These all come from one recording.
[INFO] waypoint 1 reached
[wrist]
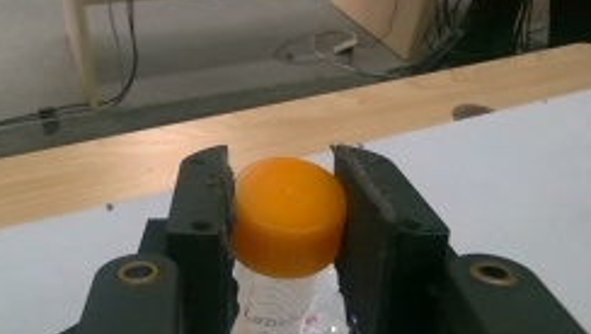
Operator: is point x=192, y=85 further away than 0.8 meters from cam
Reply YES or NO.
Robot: YES
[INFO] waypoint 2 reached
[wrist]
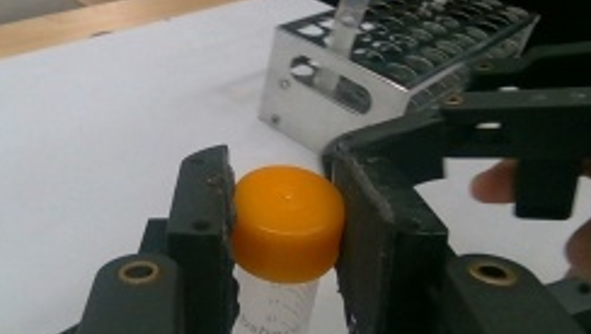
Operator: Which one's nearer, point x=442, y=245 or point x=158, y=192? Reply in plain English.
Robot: Weighing point x=442, y=245 against point x=158, y=192 for camera distance, the nearer is point x=442, y=245.
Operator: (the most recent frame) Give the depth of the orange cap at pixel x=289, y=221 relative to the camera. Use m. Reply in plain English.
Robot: The orange cap at pixel x=289, y=221 sits 0.10 meters from the camera.
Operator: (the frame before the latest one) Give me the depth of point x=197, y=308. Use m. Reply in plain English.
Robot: In camera coordinates, point x=197, y=308 has a depth of 0.08 meters.
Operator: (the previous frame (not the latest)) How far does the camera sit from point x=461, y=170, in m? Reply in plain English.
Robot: The z-distance from the camera to point x=461, y=170 is 0.42 meters.
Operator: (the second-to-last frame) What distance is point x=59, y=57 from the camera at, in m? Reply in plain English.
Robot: Seen from the camera, point x=59, y=57 lies at a depth of 1.80 meters.
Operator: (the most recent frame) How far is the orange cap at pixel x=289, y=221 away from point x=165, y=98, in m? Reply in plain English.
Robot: Going straight from the orange cap at pixel x=289, y=221 to point x=165, y=98 covers 0.32 meters.
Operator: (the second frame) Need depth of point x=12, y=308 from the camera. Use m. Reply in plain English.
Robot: Looking through the camera, point x=12, y=308 is about 0.23 meters away.
